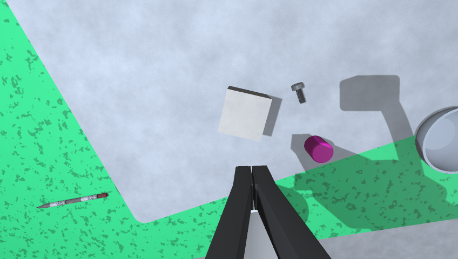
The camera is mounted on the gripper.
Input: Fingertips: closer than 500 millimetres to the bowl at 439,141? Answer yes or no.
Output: Yes
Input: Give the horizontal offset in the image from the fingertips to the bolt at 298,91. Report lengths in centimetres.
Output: 7.7 centimetres to the right or so.
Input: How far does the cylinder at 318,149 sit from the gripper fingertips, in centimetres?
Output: Distance is 17.4 centimetres.
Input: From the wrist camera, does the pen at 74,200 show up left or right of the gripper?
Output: The pen at 74,200? left.
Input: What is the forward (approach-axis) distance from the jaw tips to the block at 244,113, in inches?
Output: 4.9 inches more.
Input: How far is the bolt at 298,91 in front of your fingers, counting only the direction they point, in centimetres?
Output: That'd be 16.5 centimetres.
